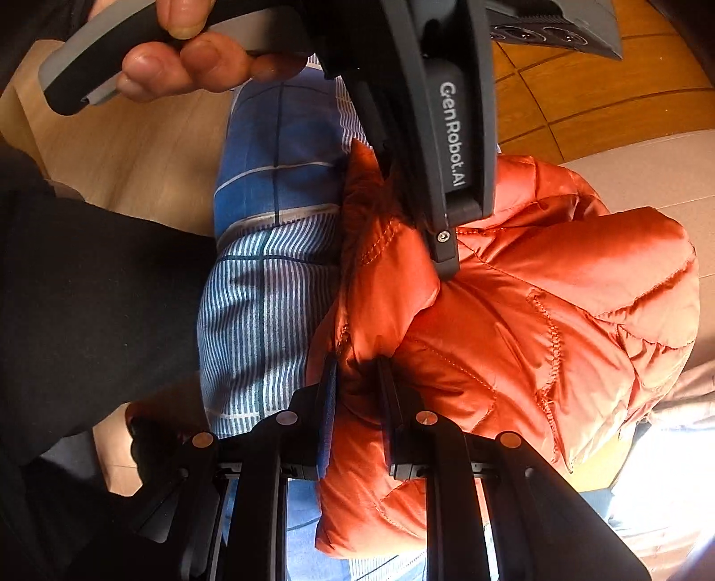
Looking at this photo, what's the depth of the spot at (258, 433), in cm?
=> 7.3 centimetres or so.
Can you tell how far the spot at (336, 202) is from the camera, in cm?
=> It's roughly 15.9 centimetres from the lens.
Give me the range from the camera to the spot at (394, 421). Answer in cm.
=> Maybe 8.3 centimetres.
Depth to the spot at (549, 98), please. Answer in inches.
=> The depth is 26.9 inches.
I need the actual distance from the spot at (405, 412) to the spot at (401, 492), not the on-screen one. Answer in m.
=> I'd say 0.050 metres.
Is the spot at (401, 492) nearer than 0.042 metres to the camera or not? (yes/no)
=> No.
